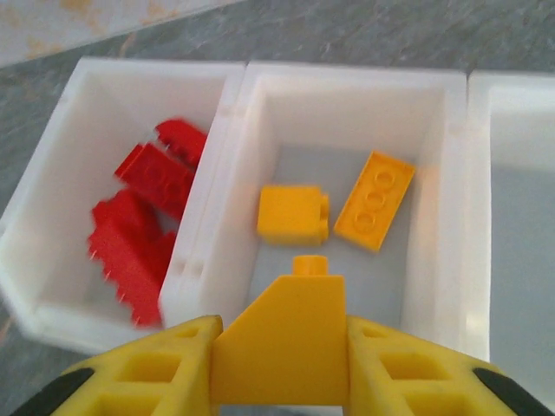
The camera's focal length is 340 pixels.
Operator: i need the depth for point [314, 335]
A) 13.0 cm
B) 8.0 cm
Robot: B
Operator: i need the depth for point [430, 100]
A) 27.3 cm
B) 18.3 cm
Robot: B
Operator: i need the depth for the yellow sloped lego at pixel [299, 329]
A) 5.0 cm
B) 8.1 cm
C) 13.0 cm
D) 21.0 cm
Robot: B
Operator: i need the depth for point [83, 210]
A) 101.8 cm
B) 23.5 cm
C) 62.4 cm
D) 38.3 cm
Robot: B
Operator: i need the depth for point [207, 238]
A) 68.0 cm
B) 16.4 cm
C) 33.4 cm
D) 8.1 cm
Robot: B
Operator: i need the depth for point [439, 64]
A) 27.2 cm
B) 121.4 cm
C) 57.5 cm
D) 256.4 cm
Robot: A
